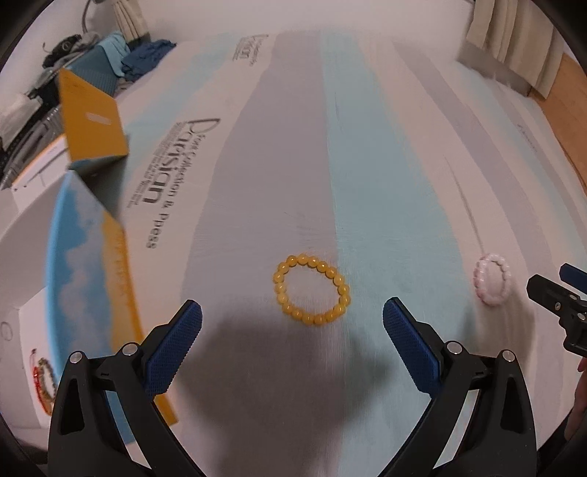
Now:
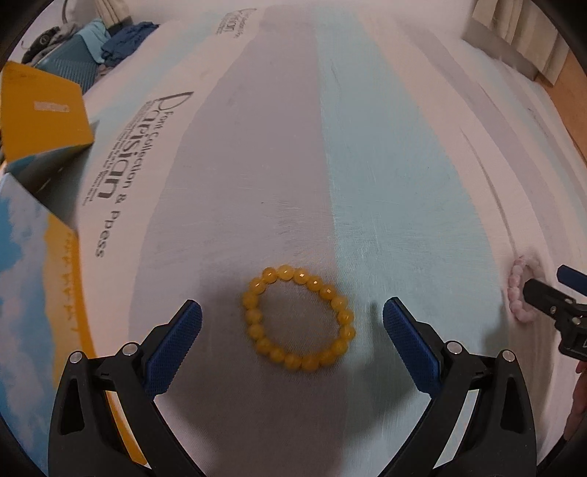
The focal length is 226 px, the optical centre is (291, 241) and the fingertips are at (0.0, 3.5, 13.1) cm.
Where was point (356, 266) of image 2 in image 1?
[351, 256]
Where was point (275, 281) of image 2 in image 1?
[295, 265]
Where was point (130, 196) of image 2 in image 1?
[176, 203]
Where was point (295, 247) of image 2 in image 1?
[309, 243]
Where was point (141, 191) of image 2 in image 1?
[186, 200]
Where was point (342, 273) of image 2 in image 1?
[341, 260]
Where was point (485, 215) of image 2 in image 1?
[455, 222]
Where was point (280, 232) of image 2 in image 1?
[298, 232]
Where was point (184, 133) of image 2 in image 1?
[219, 156]
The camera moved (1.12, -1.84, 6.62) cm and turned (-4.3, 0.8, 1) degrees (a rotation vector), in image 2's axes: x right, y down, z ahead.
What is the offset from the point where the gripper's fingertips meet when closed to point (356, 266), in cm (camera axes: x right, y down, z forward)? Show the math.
Same point in image 1: (351, 256)
Lens distortion: small
Without the rotation = (351, 256) rotated by (4.3, -0.8, -1) degrees = (348, 238)
Disparity in y = 238 - 266 = -28 px
Pixels from centre = 238 - 241 = -3 px
Depth = (focal length · move down - pixels from centre · move ahead) / disparity = (226 · (-1.84) - (-3) · 6.62) / (-28) = (-415.84 - (-19.86)) / (-28) = -395.98 / (-28) = 14.1 cm
Right of the camera ≈ 4.2 cm
Down from the camera ≈ 1.6 cm
Offset = (right, down, depth) - fingertips = (4.2, 1.6, 14.1) - (0.0, 3.5, 13.1) = (4.2, -1.9, 1.0) cm
Between the fingers? maybe
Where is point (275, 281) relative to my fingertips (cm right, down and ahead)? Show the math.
Same point in image 1: (295, 265)
Lens distortion: small
Without the rotation = (295, 265) rotated by (4.3, -0.8, -1) degrees = (292, 248)
Disparity in y = 248 - 281 = -33 px
Pixels from centre = 248 - 241 = 7 px
Depth = (focal length · move down - pixels from centre · move ahead) / disparity = (226 · (-1.84) - 7 · 6.62) / (-33) = (-415.84 - 46.34) / (-33) = -462.18 / (-33) = 14.0 cm
Right of the camera = (x - centre x) · depth / focal length = (275 - 291) · 14.0 / 226 = -1.0 cm
Down from the camera = (y - centre y) · depth / focal length = (281 - 241) · 14.0 / 226 = 2.5 cm
Offset = (right, down, depth) - fingertips = (-1.0, 2.5, 14.0) - (0.0, 3.5, 13.1) = (-1.0, -1.0, 0.9) cm
Between the fingers? maybe
